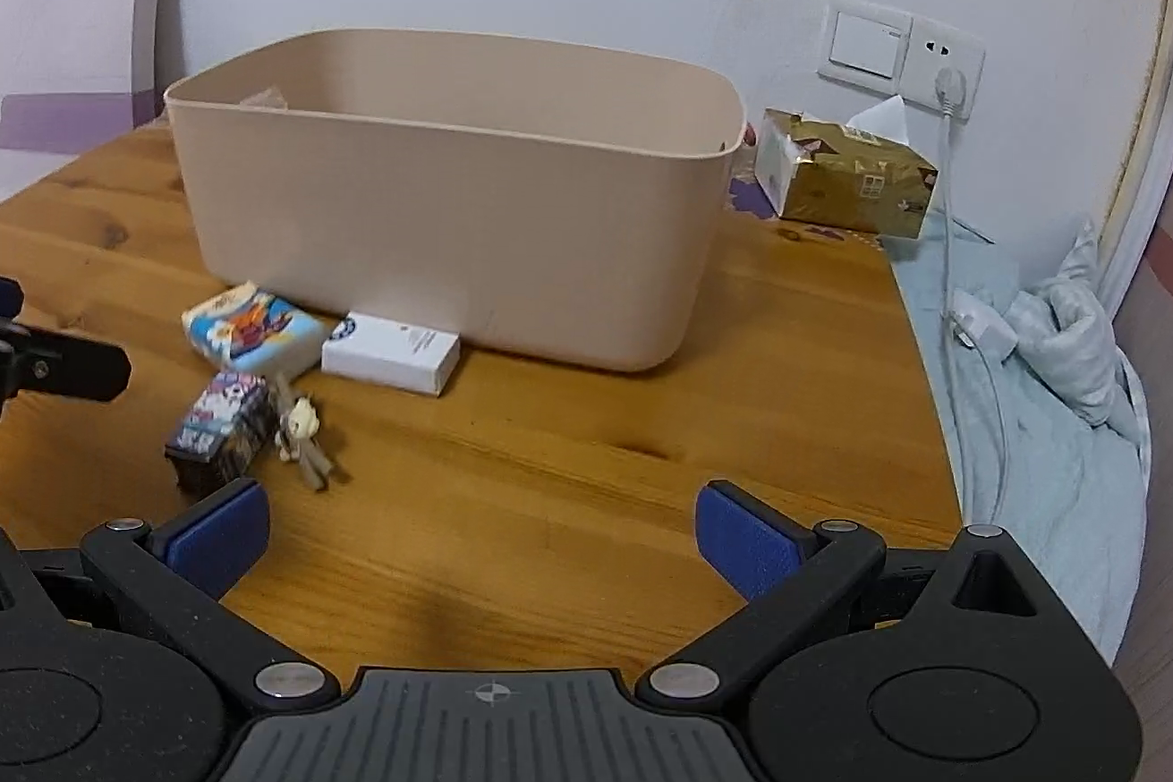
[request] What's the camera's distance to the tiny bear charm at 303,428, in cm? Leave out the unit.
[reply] 25.6
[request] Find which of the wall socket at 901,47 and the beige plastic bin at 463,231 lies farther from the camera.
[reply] wall socket
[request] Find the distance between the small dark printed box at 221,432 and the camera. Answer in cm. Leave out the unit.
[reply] 24.6
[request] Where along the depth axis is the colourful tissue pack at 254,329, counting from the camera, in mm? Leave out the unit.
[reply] 301
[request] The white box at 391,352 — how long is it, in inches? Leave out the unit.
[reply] 2.5
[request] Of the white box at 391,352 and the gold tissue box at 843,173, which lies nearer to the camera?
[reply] white box
